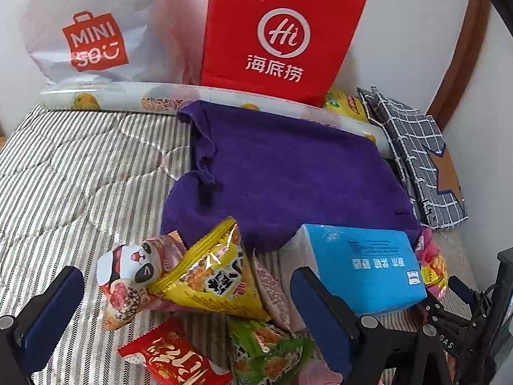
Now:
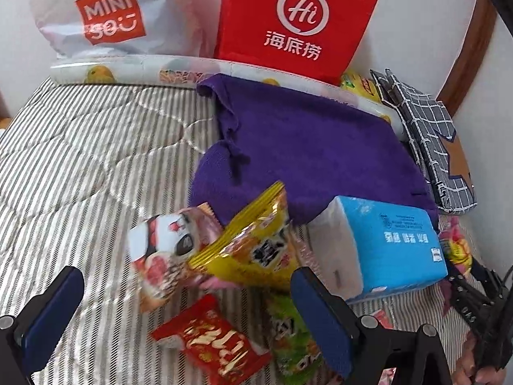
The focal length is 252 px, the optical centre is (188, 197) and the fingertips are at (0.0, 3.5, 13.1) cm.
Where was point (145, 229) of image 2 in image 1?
[111, 257]
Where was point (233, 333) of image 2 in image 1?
[193, 353]
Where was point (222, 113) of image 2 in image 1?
[199, 141]
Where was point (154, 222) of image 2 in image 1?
[119, 251]
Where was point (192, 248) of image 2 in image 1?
[152, 275]
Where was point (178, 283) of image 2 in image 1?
[138, 307]
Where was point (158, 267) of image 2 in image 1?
[120, 292]
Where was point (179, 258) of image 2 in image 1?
[139, 285]
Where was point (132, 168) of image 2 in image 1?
[111, 195]
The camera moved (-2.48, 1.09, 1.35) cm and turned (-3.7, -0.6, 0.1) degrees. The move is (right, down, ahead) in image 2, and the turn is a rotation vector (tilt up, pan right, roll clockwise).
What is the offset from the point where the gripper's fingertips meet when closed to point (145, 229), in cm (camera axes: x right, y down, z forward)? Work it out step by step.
Same point in image 1: (111, 257)
Lens distortion: too large to triangulate
Estimated depth ≈ 15.6 cm
Right of the camera = (x - centre x) · depth / focal length = (145 - 188) · 15.6 / 252 = -2.7 cm
Down from the camera = (y - centre y) · depth / focal length = (229 - 197) · 15.6 / 252 = 2.0 cm
From the fingertips = (right, down, depth) - fingertips = (-2.7, 2.0, 15.6) - (0.0, 3.5, 13.1) = (-2.7, -1.5, 2.5) cm
Is that point where the fingertips would close? no
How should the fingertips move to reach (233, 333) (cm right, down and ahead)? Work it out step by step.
Same point in image 1: (193, 353)
Lens distortion: too large to triangulate
Estimated depth ≈ 14.8 cm
Right of the camera ≈ 3.0 cm
Down from the camera ≈ 9.0 cm
From the fingertips = (right, down, depth) - fingertips = (3.0, 9.0, 14.8) - (0.0, 3.5, 13.1) = (3.0, 5.5, 1.7) cm
Is that point where the fingertips would close? no
